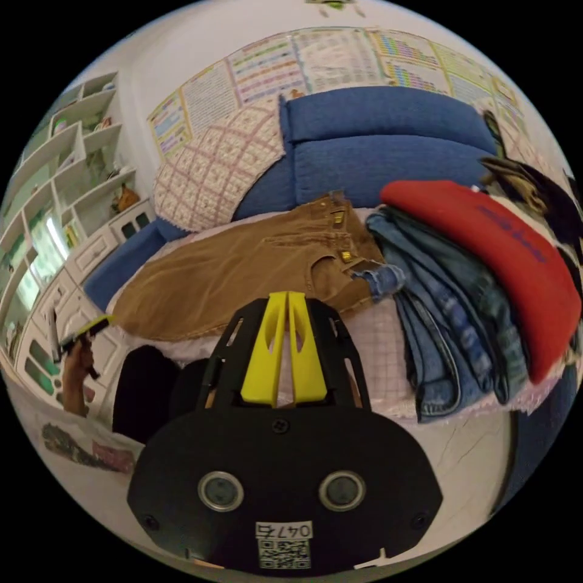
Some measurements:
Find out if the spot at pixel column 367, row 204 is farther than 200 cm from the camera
Nope.

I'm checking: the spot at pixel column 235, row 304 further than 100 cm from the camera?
Nope.

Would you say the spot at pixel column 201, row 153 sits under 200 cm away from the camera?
Yep.

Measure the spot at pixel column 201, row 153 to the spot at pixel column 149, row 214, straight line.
177.4 cm.

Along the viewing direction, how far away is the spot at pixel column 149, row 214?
200.2 cm.

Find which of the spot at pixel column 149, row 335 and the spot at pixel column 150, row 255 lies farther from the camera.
The spot at pixel column 150, row 255.

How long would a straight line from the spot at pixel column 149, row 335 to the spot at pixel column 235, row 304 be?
56.9 cm.

